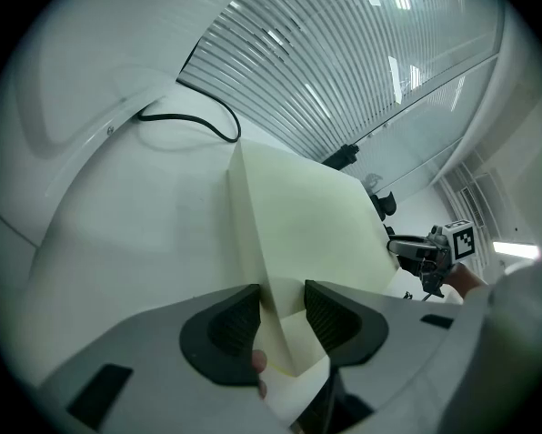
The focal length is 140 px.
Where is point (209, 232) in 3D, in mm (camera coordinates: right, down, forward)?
(-63, 16, 135)

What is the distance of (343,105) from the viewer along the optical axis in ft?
1.239

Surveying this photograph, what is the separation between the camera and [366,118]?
438mm

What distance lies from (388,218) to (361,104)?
3484 mm

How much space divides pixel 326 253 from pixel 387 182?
64.25 inches

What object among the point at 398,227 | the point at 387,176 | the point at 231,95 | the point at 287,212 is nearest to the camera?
the point at 287,212

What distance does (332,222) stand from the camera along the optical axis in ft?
0.476

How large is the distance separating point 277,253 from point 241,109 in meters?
0.408

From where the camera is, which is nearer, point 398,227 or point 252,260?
point 252,260

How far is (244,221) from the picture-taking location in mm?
127

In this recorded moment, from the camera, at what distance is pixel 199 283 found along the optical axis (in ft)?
0.348

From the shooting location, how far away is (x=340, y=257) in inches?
5.22

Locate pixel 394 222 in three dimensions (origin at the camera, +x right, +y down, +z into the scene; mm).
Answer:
(2974, 154, 2617)

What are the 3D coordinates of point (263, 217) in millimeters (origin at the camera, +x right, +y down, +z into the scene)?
(-7, 0, 117)

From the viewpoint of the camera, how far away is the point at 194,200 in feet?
0.450

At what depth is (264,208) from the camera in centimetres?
12.0

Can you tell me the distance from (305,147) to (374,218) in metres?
0.441

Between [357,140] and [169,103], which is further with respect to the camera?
[357,140]

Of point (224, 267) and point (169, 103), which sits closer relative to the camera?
point (224, 267)

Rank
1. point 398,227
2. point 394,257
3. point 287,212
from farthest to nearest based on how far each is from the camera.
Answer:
point 398,227, point 394,257, point 287,212

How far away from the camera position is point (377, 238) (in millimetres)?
188

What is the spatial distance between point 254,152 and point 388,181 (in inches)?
65.00

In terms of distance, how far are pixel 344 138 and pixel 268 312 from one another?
0.710m
